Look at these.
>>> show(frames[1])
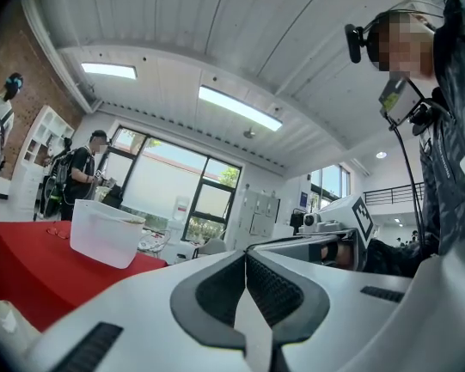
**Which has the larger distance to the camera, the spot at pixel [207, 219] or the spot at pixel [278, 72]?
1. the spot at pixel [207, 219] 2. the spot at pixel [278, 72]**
1

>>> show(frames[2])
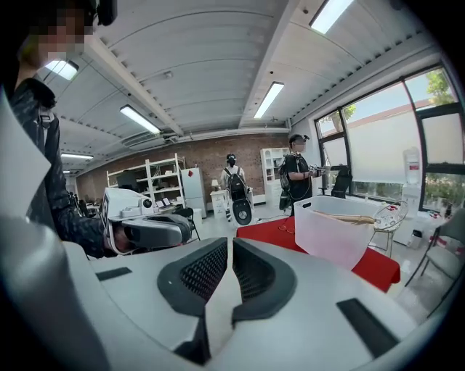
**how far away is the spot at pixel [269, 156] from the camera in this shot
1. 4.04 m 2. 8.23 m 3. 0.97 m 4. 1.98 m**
1

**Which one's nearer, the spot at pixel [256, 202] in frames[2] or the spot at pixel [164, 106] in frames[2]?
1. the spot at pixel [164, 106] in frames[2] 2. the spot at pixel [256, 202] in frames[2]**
1

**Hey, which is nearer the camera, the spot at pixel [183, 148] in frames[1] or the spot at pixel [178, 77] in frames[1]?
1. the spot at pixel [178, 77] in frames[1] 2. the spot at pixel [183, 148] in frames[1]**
1

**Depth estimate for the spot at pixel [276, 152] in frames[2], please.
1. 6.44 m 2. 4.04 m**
2

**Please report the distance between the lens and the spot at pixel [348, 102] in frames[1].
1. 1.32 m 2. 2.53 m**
1

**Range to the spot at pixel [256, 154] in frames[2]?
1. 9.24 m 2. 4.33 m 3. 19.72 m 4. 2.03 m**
2

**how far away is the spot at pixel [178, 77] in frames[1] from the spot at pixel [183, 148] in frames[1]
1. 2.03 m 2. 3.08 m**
1

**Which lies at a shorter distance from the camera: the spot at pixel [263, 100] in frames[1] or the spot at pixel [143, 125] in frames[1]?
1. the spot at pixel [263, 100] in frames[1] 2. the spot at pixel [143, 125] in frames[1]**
1

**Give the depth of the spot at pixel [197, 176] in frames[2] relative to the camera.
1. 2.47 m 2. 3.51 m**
2

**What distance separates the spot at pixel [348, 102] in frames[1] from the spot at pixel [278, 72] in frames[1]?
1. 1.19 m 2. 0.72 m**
1

